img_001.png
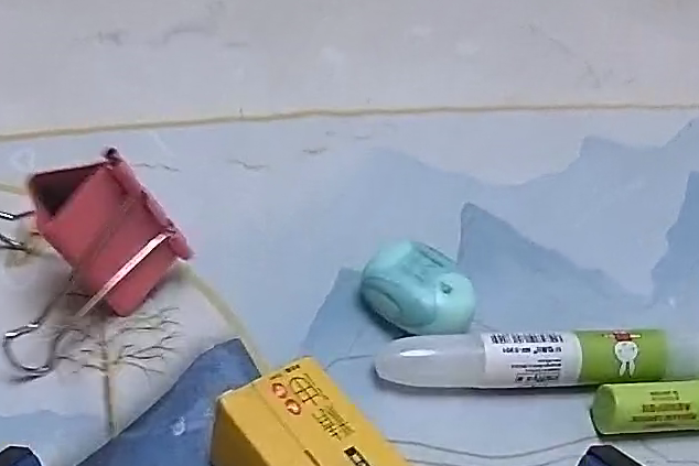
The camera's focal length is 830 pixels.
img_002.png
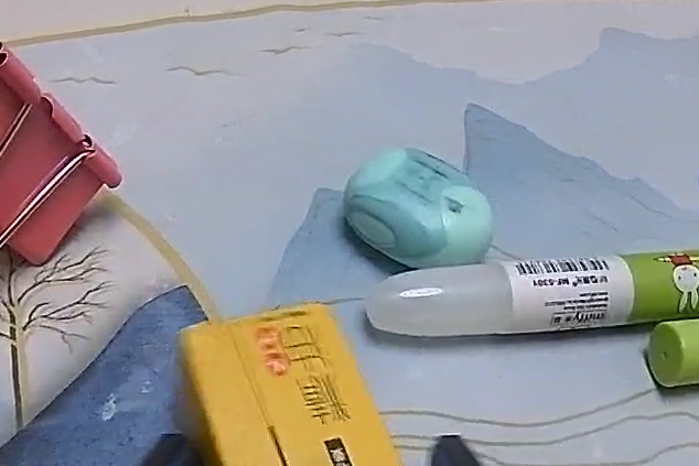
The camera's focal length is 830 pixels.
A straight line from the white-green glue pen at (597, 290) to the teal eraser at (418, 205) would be 4.9 centimeters long.
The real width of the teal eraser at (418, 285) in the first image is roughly 3.8 centimeters.
